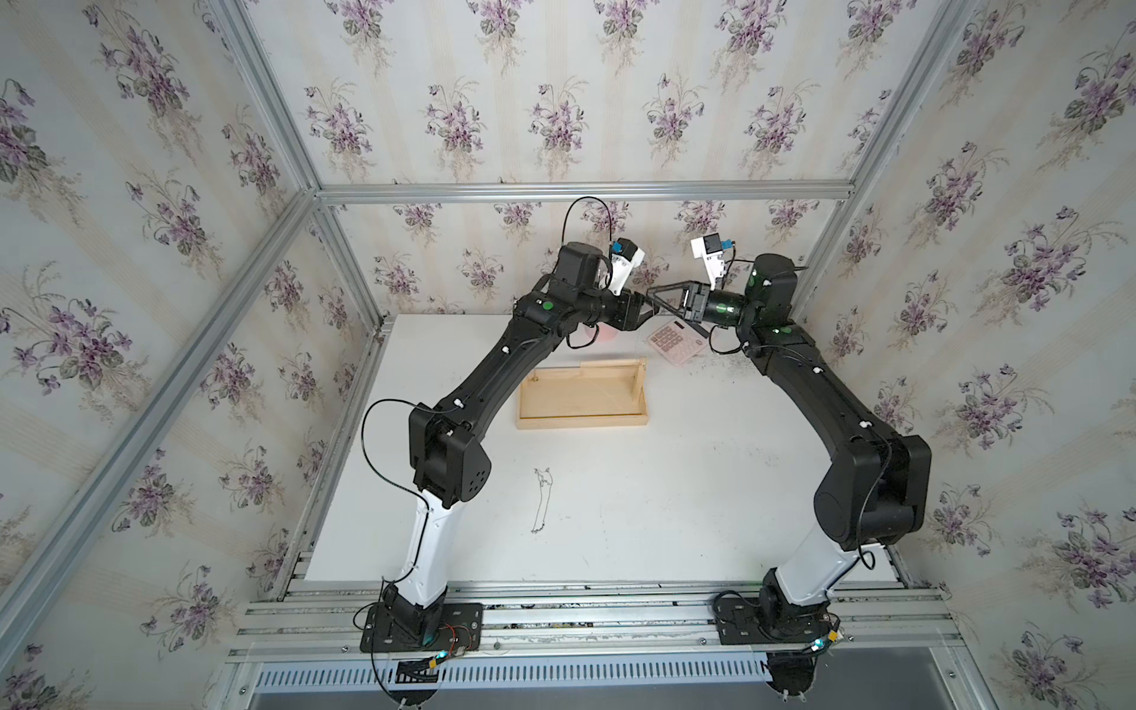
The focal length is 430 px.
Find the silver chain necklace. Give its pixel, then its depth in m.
(545, 480), 0.922 m
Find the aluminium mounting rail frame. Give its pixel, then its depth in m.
(291, 633), 0.751 m
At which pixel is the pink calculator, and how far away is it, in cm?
(675, 341), 115.9 cm
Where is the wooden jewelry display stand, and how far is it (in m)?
(613, 393), 1.067 m
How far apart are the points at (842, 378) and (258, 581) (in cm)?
132.2
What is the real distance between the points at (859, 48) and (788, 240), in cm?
40.6
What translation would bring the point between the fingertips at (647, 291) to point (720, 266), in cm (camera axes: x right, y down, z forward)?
11.4, -3.6, -4.1
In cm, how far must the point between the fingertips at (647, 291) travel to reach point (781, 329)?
22.4
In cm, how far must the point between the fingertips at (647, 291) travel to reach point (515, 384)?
31.2
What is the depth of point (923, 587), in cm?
82.0
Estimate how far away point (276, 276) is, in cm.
86.6
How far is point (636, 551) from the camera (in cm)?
84.1
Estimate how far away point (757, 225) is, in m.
1.070
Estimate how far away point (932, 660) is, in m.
0.726
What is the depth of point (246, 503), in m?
0.777
